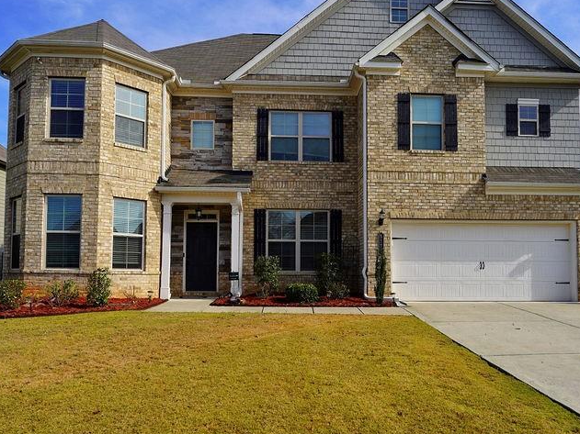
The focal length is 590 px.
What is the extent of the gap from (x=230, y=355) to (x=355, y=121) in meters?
9.99

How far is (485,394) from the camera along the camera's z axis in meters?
6.58

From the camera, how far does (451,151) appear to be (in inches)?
606

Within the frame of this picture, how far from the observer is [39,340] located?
9696 millimetres

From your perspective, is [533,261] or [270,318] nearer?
[270,318]

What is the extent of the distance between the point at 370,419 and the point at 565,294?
11904 millimetres

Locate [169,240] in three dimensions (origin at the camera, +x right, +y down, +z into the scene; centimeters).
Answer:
(-326, 63, 1616)

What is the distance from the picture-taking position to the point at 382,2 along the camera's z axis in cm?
1743

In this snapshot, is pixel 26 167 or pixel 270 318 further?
pixel 26 167

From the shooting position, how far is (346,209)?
1657 cm

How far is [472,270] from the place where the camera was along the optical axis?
51.1 ft

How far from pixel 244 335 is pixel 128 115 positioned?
8042 mm

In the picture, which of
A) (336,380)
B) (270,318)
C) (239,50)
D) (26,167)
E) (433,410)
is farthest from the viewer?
(239,50)

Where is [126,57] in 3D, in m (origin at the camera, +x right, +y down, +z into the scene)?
(-4.17, -4.10, 14.99)

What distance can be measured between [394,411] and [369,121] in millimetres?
10400

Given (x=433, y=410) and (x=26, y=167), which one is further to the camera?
(x=26, y=167)

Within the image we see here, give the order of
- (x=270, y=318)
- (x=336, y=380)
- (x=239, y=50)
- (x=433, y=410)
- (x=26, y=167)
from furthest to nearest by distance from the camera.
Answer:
(x=239, y=50)
(x=26, y=167)
(x=270, y=318)
(x=336, y=380)
(x=433, y=410)

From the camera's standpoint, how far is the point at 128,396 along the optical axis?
658 centimetres

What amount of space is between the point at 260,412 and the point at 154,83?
11996mm

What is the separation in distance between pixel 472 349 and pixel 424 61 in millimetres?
8864

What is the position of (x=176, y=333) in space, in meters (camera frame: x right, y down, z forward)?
(-1.90, 1.95, 10.08)

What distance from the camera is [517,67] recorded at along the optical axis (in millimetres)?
16678

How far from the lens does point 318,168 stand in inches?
656
